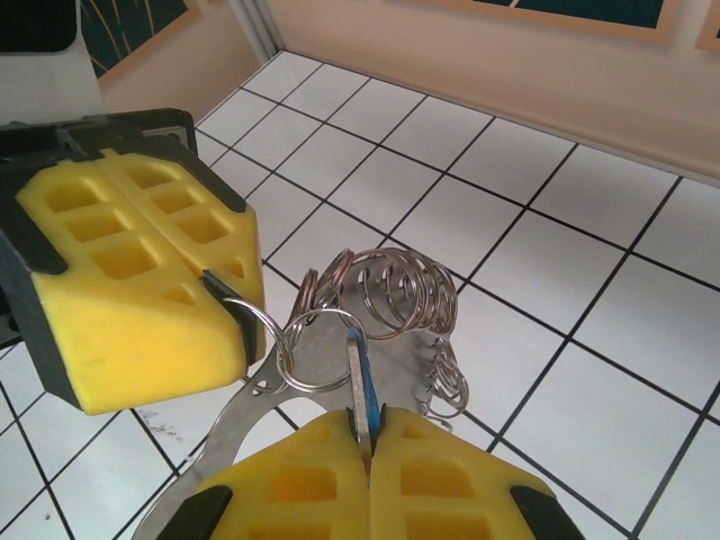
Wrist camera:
Along the viewing direction, how far away is the point at x=17, y=268? Use a full sentence. In camera coordinates, the point at x=17, y=268 has a depth of 0.085 metres.
which is nearer, the point at x=425, y=492 or the point at x=392, y=228
Use a full sentence. Comparing the point at x=425, y=492 with the point at x=392, y=228, the nearer to the camera is the point at x=425, y=492.
Of the two, the point at x=114, y=218 and the point at x=539, y=37, which is closest to the camera? Use a full sentence. Checking the point at x=114, y=218 against the point at x=539, y=37, the one with less depth is the point at x=114, y=218.
Can you tell how far the point at x=511, y=142 is from the camera? Tell me briefly. The camera depth at the point at x=511, y=142 is 0.489 metres.
What distance is the point at x=338, y=125 from the camera at? Use a full sentence. In this image, the depth of the point at x=338, y=125 is roughly 0.586 metres.
